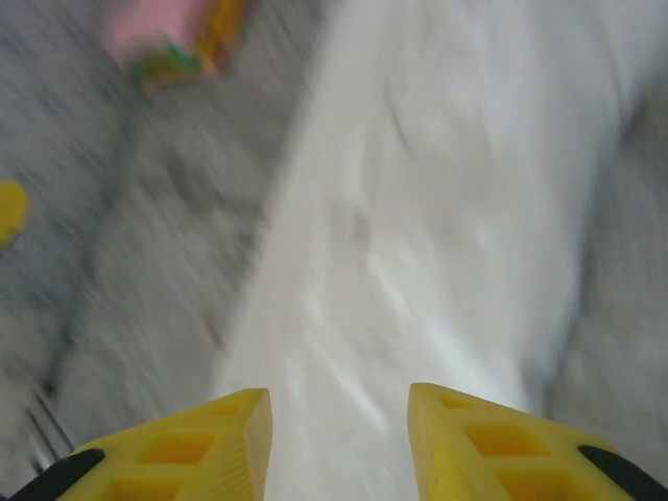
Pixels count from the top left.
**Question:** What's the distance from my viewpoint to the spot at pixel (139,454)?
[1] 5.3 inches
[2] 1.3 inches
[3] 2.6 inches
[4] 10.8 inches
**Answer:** 3

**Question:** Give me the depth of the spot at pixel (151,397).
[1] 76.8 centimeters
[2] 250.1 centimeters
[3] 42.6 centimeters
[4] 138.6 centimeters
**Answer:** 3

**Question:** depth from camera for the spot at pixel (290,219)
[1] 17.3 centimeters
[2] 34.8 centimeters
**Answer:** 2

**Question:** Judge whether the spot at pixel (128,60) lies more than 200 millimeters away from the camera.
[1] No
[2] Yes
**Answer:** 2

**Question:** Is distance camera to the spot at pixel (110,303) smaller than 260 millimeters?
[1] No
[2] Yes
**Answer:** 1

